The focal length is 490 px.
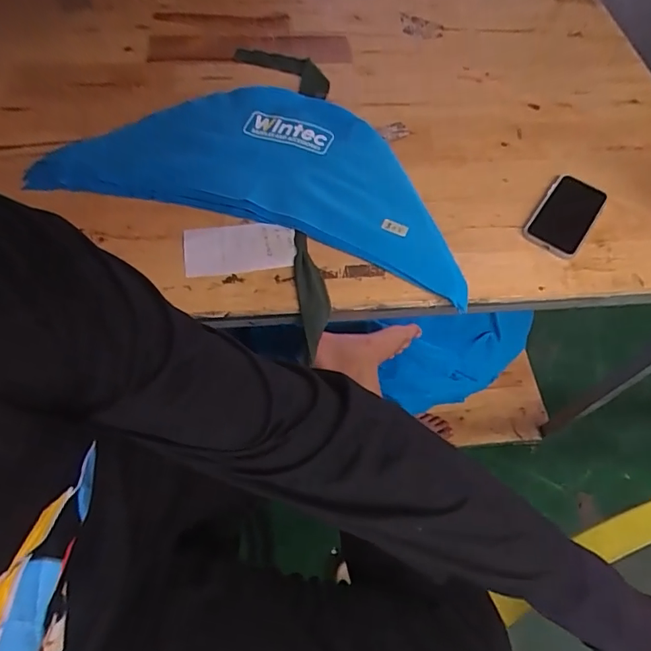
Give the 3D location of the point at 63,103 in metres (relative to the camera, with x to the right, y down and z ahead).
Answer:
(-0.397, -0.335, 0.738)

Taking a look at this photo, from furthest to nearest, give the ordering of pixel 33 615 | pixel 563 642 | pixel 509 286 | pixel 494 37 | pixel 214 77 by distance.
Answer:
pixel 563 642 → pixel 494 37 → pixel 214 77 → pixel 509 286 → pixel 33 615

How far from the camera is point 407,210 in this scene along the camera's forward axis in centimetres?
63.4

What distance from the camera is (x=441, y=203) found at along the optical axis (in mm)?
673

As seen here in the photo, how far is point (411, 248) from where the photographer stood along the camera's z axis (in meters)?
0.618

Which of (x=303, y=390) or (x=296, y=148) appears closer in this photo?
(x=303, y=390)

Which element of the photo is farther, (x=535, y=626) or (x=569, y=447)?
(x=569, y=447)

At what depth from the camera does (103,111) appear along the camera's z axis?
0.734 metres

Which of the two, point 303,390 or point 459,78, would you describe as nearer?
point 303,390

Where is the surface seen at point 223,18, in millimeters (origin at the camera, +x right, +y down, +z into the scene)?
(-179, -539, 858)

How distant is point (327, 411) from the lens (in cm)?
30.5

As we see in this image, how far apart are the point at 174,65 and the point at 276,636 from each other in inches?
31.40

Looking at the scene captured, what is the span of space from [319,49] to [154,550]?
0.759 metres

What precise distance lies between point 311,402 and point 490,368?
0.781 meters

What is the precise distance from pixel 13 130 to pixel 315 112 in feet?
1.428

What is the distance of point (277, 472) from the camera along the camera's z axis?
30.6 cm

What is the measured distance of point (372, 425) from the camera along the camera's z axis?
12.18 inches

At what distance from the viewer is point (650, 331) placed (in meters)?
1.292

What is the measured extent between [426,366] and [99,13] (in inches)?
33.57

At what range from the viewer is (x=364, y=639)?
1.485 ft

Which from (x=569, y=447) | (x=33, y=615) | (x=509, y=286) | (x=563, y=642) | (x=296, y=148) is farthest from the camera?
(x=569, y=447)

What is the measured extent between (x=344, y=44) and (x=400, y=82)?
13.1 centimetres

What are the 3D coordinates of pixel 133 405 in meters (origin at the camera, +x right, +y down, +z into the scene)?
(-0.101, 0.042, 0.255)
